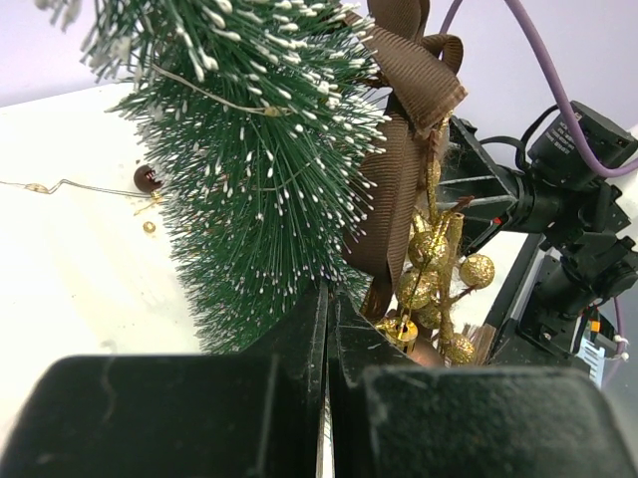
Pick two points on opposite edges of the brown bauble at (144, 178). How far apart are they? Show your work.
True span ≈ 3.3 cm
Edge pixels: (138, 168), (152, 191)
Span in pixels = √((152 − 138)² + (191 − 168)²) = 27 px
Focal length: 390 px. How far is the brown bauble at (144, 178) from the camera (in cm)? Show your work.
Distance = focal length × true span / span in pixels = 390 × 3.3 / 27 = 47.7 cm
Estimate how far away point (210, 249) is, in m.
0.150
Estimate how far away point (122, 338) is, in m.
0.372
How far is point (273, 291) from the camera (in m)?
0.144
